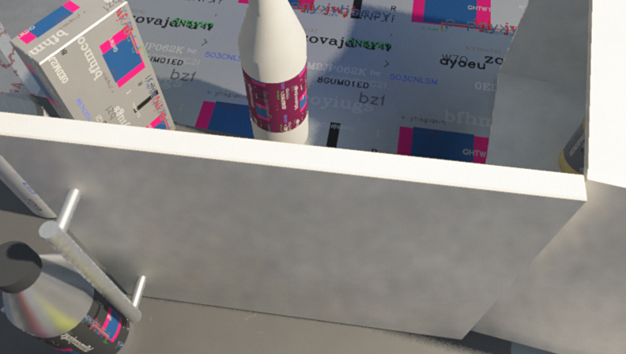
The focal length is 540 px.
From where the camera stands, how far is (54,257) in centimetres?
37.1

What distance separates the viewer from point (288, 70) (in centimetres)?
46.8

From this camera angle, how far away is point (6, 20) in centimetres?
194.6

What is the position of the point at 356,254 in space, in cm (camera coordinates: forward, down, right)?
(34.4, 5.0, 2.8)

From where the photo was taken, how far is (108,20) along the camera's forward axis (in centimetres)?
43.7

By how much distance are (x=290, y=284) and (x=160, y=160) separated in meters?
0.174

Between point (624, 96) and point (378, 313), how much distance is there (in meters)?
0.245

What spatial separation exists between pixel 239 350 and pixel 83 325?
0.138 metres

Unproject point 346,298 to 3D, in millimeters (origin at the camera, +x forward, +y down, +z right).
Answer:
(419, 95, 26)

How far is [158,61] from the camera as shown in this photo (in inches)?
25.44

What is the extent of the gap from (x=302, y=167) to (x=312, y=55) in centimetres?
41.1

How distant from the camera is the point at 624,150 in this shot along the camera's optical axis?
0.266 m

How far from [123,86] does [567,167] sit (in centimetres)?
43.9

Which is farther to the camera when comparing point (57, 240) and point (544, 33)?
point (544, 33)

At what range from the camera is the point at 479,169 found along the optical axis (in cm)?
26.1

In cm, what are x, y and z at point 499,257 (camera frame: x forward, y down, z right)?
(31.9, 4.8, 11.0)

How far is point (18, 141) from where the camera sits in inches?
10.95

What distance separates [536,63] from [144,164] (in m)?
0.477

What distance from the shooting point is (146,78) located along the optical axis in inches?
20.11
